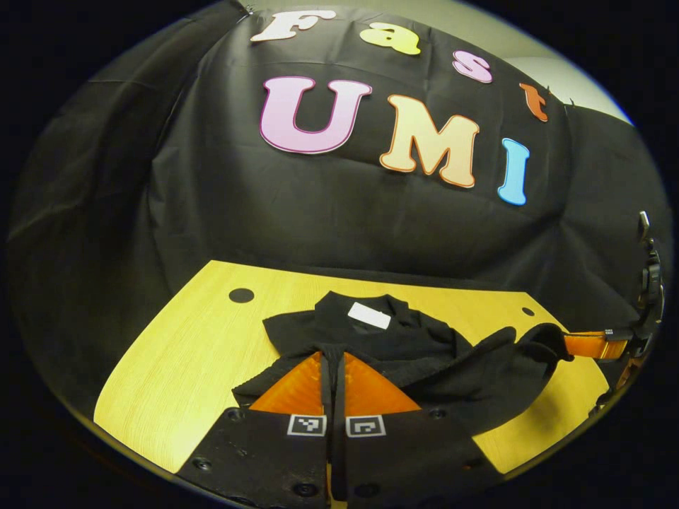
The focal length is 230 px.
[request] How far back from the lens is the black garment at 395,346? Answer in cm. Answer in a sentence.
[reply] The black garment at 395,346 appears at a camera distance of 32.3 centimetres.
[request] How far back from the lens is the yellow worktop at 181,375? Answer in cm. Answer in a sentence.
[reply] The yellow worktop at 181,375 appears at a camera distance of 18.8 centimetres.
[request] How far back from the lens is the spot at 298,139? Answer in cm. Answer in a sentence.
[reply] The spot at 298,139 appears at a camera distance of 52.4 centimetres.
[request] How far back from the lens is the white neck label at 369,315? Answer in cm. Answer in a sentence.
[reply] The white neck label at 369,315 appears at a camera distance of 40.9 centimetres.
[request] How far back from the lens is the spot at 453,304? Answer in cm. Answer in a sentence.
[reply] The spot at 453,304 appears at a camera distance of 51.0 centimetres.
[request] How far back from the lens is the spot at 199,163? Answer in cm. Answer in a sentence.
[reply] The spot at 199,163 appears at a camera distance of 53.3 centimetres.
